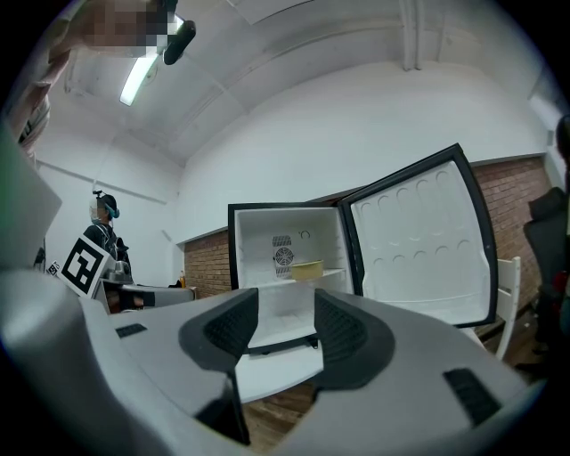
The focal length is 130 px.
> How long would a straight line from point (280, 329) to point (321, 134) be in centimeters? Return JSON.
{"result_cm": 133}
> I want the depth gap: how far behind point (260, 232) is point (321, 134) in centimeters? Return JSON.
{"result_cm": 39}
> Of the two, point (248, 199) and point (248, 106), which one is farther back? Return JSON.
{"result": "point (248, 106)"}
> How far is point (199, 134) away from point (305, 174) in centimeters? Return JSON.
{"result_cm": 208}
